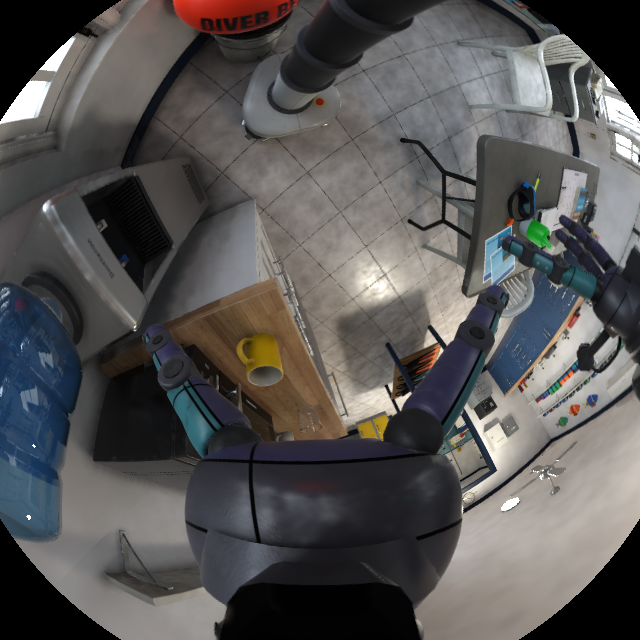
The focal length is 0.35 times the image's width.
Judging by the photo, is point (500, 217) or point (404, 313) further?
point (404, 313)

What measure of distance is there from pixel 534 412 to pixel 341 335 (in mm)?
5004

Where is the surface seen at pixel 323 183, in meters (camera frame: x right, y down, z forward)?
(0.020, -0.761, 1.109)

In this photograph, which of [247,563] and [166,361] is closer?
[247,563]

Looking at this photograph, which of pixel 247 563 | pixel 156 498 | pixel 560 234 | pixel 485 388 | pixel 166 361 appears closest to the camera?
pixel 247 563

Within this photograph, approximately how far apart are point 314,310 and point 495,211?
4.516 ft

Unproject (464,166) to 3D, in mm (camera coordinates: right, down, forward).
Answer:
(1049, -1114, 1145)

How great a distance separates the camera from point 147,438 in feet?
0.996

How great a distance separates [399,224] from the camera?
55.09 inches

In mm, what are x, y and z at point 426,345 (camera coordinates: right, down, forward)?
(1330, 318, 2611)

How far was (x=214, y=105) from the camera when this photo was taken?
657mm

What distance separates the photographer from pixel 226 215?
3.184ft

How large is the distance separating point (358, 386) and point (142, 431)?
2.729 metres

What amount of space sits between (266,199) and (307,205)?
236 millimetres

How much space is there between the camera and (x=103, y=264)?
260 mm

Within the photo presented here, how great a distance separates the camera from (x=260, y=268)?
563mm

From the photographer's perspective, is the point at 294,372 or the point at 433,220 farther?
the point at 433,220

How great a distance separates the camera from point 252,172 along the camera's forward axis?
3.183 ft

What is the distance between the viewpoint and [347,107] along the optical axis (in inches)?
32.10

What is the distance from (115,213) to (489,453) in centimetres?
546.9

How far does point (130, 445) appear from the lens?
295mm

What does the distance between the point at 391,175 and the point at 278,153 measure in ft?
2.241

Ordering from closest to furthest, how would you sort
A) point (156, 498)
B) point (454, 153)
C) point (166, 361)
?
1. point (166, 361)
2. point (156, 498)
3. point (454, 153)
